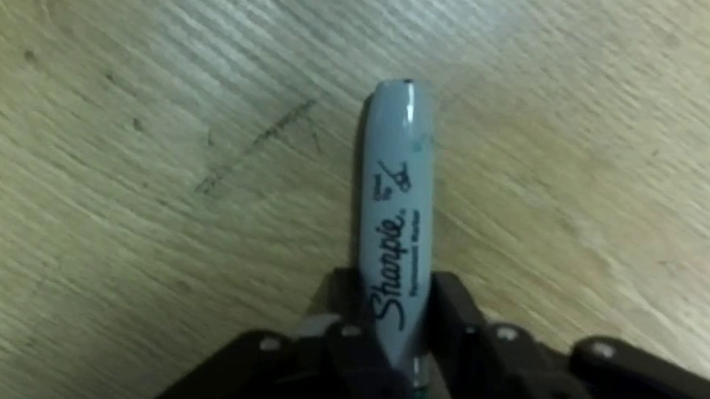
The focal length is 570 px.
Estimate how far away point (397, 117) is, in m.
0.15
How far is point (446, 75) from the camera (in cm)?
16.5
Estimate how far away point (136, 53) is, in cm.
15.9
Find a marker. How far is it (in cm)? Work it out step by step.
Position in the image: (395, 209)
Edges: (359, 232), (431, 234)
Size in the image = sqrt((431 - 359)^2 + (234 - 232)^2) = 72 px
Physical size: about 2.0 cm
Distance from the camera = focal length * physical size / size in the image = 570 * 2.0 / 72 = 15.8 cm
